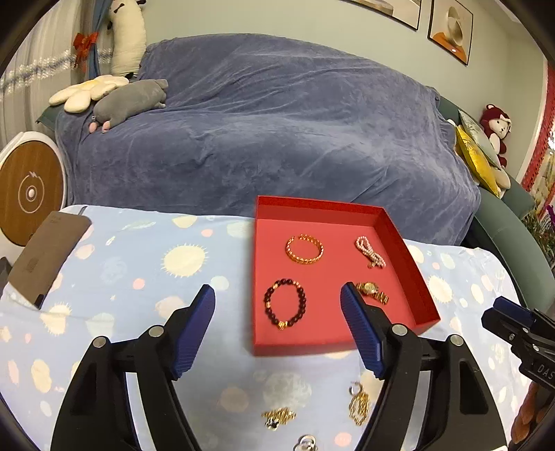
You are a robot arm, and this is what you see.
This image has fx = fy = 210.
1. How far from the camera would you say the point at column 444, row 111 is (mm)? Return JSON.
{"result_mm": 1051}
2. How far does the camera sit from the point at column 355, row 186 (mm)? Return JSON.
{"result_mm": 759}
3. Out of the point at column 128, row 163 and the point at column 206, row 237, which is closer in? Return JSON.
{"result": "point at column 206, row 237"}
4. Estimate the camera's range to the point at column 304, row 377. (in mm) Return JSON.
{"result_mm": 197}
